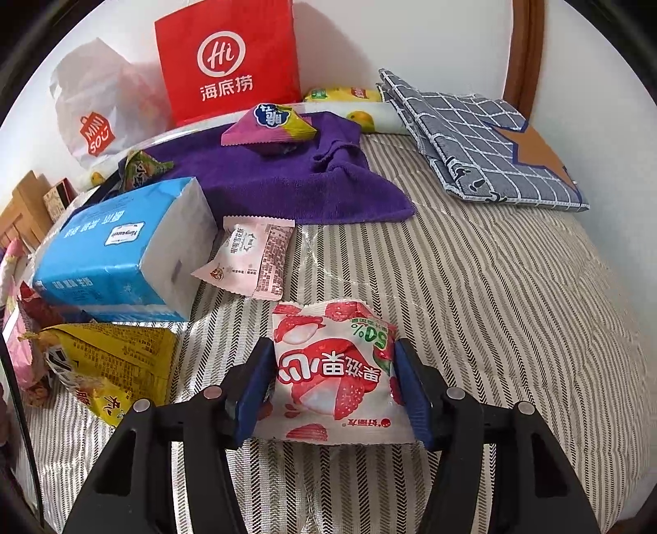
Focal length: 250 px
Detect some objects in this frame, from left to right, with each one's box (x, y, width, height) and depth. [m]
1. green snack packet: [121, 150, 53, 42], 0.232 m
2. purple towel: [147, 112, 268, 112], 0.164 m
3. pink snack packet: [192, 216, 103, 84], 0.142 m
4. pink yellow snack bag: [221, 104, 96, 50], 0.228 m
5. yellow snack bag: [304, 87, 78, 15], 0.346 m
6. gray checkered folded cloth: [379, 69, 210, 142], 0.239 m

